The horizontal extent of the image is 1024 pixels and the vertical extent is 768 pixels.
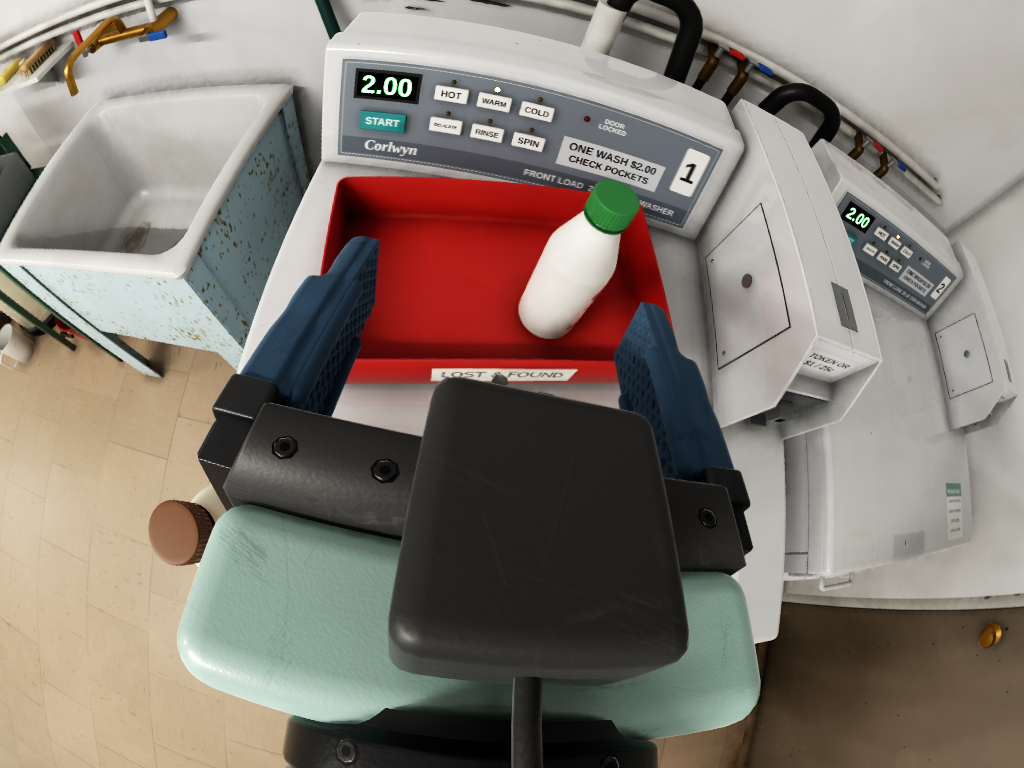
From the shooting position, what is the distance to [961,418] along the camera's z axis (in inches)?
24.25

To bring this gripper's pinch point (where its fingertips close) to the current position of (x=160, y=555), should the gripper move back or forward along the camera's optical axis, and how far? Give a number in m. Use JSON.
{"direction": "forward", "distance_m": 0.021}

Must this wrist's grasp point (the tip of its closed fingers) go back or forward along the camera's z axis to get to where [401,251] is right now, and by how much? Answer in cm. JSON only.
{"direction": "forward", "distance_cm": 32.1}

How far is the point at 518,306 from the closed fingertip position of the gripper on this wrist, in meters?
0.33

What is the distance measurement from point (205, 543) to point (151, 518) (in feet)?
0.12

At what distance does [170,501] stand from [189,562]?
36mm

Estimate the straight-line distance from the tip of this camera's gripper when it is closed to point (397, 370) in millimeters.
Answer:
256

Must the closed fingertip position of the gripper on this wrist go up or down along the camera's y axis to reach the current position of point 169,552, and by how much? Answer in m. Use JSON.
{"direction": "down", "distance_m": 0.125}

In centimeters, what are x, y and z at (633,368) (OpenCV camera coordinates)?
(4.2, -0.5, 14.8)

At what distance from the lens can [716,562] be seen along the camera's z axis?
0.07 metres

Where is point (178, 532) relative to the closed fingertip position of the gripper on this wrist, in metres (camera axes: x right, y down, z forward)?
(-0.184, 0.114, 0.028)

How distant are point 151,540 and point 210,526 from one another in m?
0.04

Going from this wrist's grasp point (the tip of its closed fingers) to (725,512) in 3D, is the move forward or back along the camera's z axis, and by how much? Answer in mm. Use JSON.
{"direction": "back", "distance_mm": 77}

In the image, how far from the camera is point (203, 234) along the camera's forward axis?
22.24 inches

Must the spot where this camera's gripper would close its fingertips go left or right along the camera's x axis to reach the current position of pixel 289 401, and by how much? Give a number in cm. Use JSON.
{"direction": "left", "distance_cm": 4.6}

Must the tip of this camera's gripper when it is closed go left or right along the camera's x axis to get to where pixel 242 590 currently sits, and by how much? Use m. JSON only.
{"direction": "left", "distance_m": 0.035}

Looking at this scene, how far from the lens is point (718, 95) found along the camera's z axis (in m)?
0.69

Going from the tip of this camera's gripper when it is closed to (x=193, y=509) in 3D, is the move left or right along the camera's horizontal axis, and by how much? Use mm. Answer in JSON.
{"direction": "left", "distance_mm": 178}

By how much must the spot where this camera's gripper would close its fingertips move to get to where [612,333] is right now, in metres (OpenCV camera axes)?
(0.120, -0.029, 0.344)

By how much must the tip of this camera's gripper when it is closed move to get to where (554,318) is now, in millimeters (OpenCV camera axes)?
(45, -35, 273)
